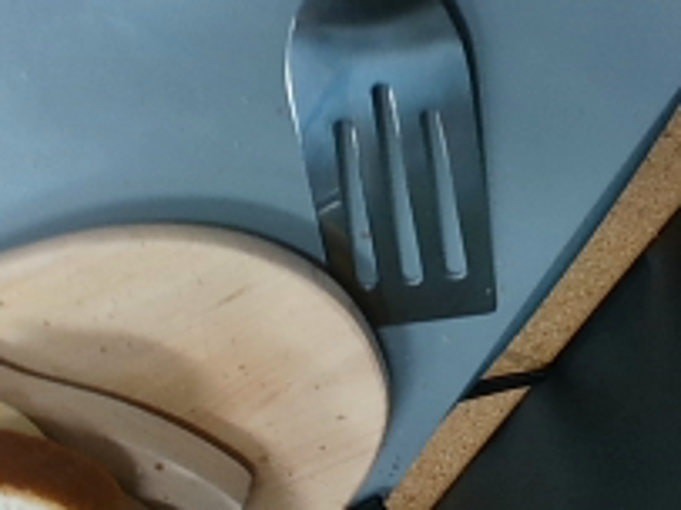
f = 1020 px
[request] Which is closer: the surface at column 635, row 447, the surface at column 202, row 364?
A) the surface at column 202, row 364
B) the surface at column 635, row 447
[reply] A
[request] how far is the surface at column 306, row 387 from the surface at column 1, row 293 in real life
A) 38 millimetres
B) 77 millimetres
[reply] B
[request] Quick one: depth of the surface at column 293, row 333?
A) 386 millimetres
B) 256 millimetres
C) 581 millimetres
[reply] B
